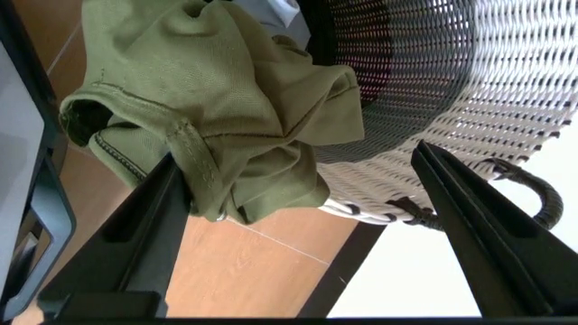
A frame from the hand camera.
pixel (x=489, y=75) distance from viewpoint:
44.3cm
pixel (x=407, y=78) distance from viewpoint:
55.0cm
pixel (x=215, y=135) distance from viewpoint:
14.1cm
